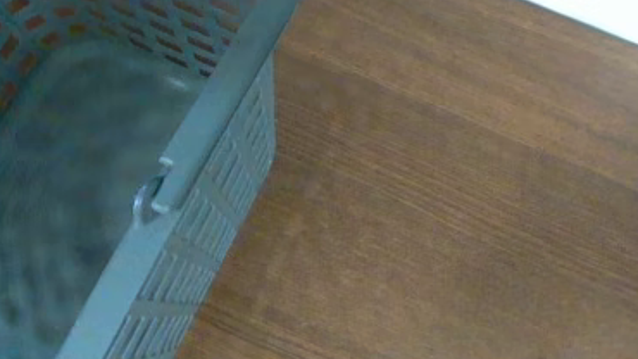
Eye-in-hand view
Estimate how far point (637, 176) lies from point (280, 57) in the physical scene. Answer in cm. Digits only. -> 36.8
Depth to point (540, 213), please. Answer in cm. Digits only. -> 50.7
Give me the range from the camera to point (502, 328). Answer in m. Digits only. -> 0.479
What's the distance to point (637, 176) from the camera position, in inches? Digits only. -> 20.1
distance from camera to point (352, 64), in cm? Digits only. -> 56.3
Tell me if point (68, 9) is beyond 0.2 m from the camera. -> Yes.
